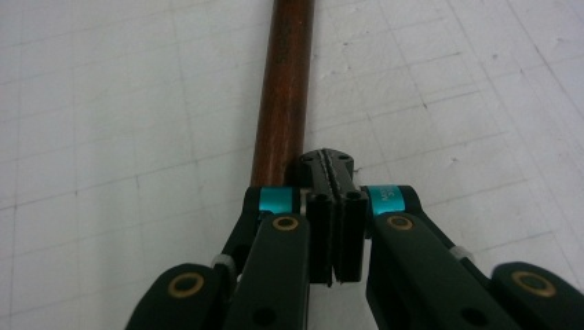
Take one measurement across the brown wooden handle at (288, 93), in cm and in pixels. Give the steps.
Real size ≈ 1.4 cm
Opposite edges: (262, 90), (305, 96)
Size in pixels = sqrt((305 - 262)^2 + (96 - 90)^2) = 43 px
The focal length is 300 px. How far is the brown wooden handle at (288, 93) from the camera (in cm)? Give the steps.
Distance from the camera = focal length * real size / size in pixels = 300 * 1.4 / 43 = 9.8 cm
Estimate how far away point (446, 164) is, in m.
0.113
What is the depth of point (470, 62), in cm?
12.6
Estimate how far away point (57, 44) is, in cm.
13.8
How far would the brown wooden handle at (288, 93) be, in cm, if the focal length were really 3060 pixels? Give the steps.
Distance from the camera = focal length * real size / size in pixels = 3060 * 1.4 / 43 = 99.6 cm
